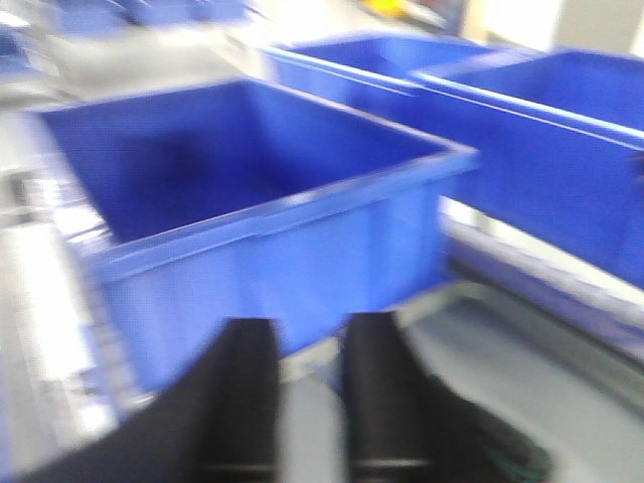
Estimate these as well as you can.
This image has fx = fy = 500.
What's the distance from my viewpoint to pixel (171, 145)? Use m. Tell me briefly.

The depth at pixel (171, 145) is 0.796 m.

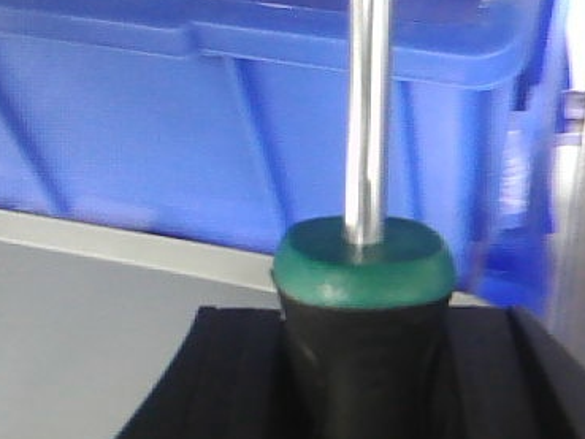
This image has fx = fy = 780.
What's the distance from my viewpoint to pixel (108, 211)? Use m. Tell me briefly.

The depth at pixel (108, 211) is 0.444 m.

